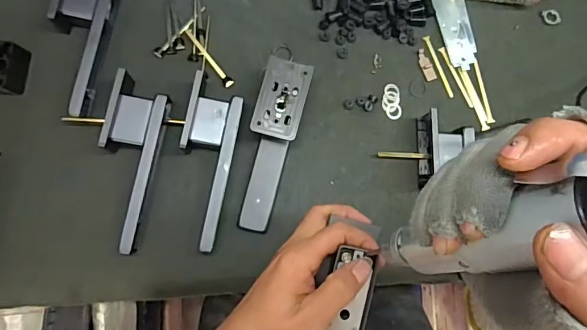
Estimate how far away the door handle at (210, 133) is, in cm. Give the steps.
Endpoints: (233, 96), (201, 253)
True size ~ 17.2 cm
Size in the image = sqrt((233 - 201)**2 + (253 - 96)**2) = 160 px
Focal length ~ 420 px
Distance from the camera = focal length * true size / size in the image = 420 * 17.2 / 160 = 45.1 cm
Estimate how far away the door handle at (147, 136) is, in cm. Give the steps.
Endpoints: (160, 94), (120, 254)
True size ~ 17.5 cm
Size in the image = sqrt((160 - 120)**2 + (254 - 94)**2) = 165 px
Distance from the camera = focal length * true size / size in the image = 420 * 17.5 / 165 = 44.5 cm
